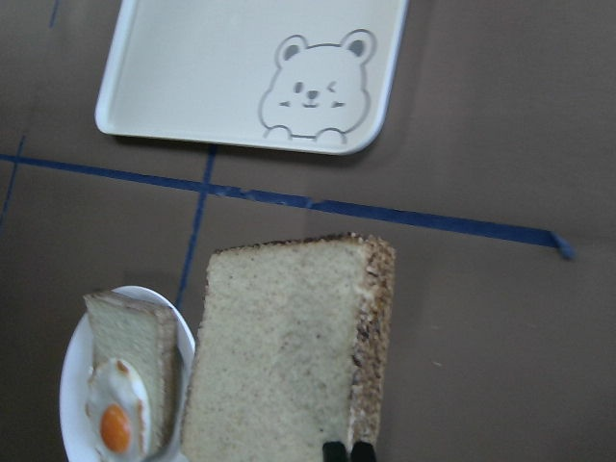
Guess how far the spot at pixel [282, 340] is from the lens.
(1) 159 mm
(2) 75 mm
1
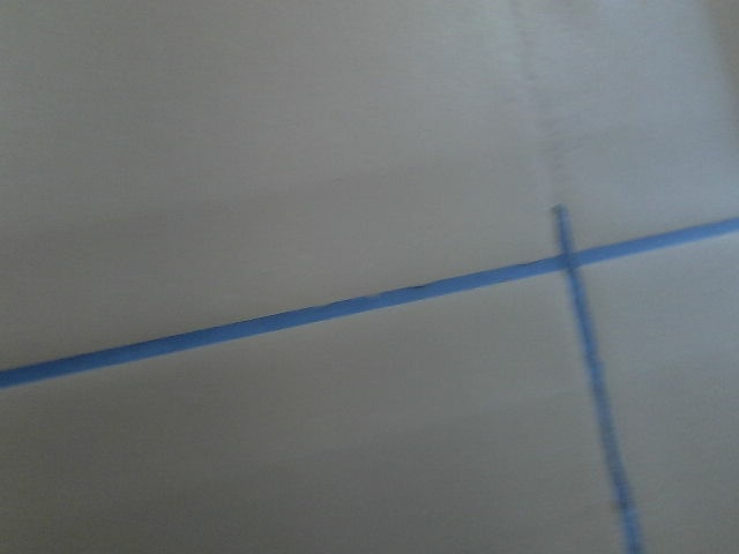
Guess how far the spot at pixel [240, 255] is from the lens.
(1) 467 mm
(2) 232 mm
(3) 662 mm
(4) 329 mm
4
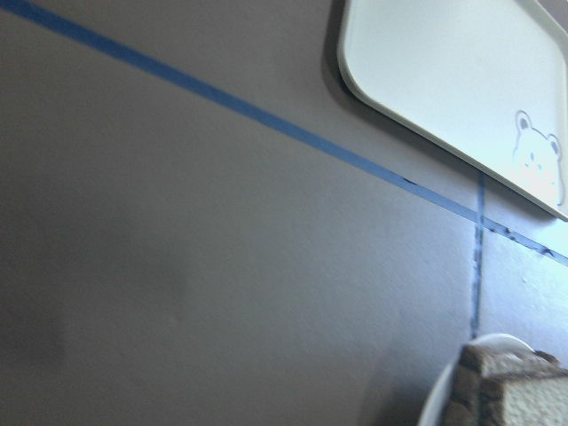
Guess how far the spot at pixel [120, 147] is from the lens.
(1) 123 mm
(2) 43 mm
(3) 208 mm
(4) 73 mm
3
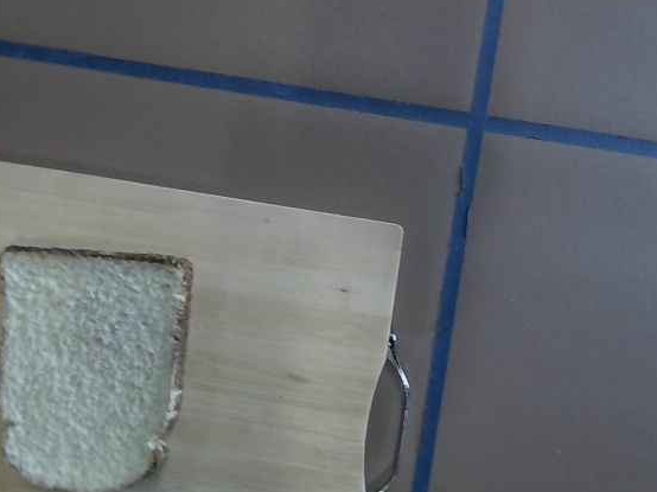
Guess how far the spot at pixel [272, 109] is from the lens.
(1) 682 mm
(2) 342 mm
2
